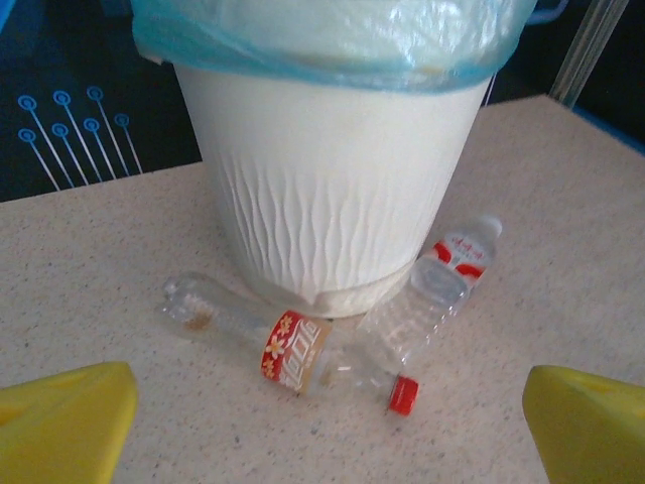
Now find how far point (93,260) is from point (640,235). Give it in inches. Answer in JSON.
Answer: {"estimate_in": 26.8}
How far apart, point to point, are point (357,123) and point (468,395)? Give it in inches. Answer in JSON.
Answer: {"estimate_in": 10.6}
Point (640,235) or point (223,137), farther from camera? Answer in JSON.
Answer: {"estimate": "point (640,235)"}
What is the depth separation between point (357,123) and point (145,80), the farther of the two? Give it in inches. Answer in JSON.
Answer: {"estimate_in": 10.5}
Which sits closer to the camera, point (93,260) or point (513,131), in this frame? Answer in JSON.
Answer: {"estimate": "point (93,260)"}
So how far away from us is point (468,395) in this picture? Give it in inches. Answer in JSON.
Answer: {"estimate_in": 13.9}
For the log: distance between point (513,131) and point (145,80)? Give it in inches. Answer in JSON.
Answer: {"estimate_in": 22.7}
